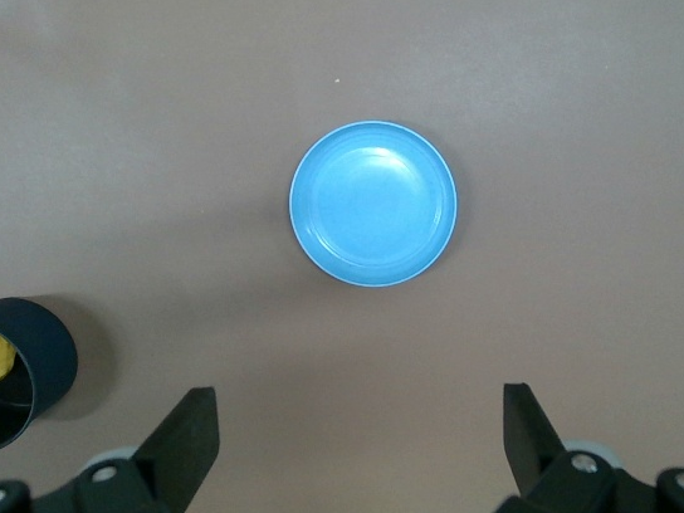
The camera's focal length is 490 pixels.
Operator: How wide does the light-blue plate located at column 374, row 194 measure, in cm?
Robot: Roughly 19.5 centimeters.
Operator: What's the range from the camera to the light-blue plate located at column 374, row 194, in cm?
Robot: Roughly 58.4 centimeters.
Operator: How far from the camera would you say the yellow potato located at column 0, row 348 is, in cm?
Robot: Roughly 59.5 centimeters.
